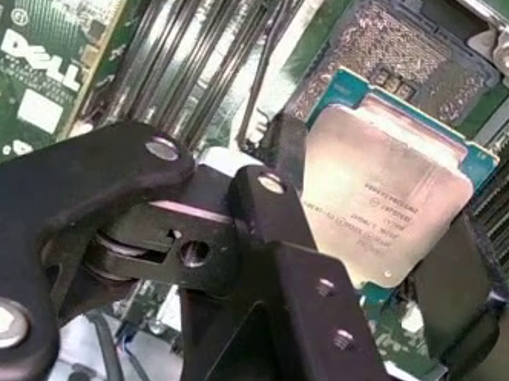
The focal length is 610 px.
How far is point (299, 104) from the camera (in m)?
0.20
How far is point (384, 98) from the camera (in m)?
0.14
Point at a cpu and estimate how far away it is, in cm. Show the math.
Pixel: (382, 187)
Opposite edges: (306, 146), (445, 230)
Span in pixels = sqrt((445 - 306)**2 + (230 - 146)**2) = 162 px
Physical span ~ 4.1 cm
Depth = focal length * physical span / span in pixels = 610 * 4.1 / 162 = 15.4 cm
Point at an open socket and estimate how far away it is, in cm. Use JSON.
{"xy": [428, 43], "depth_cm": 18.6}
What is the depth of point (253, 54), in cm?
19.1
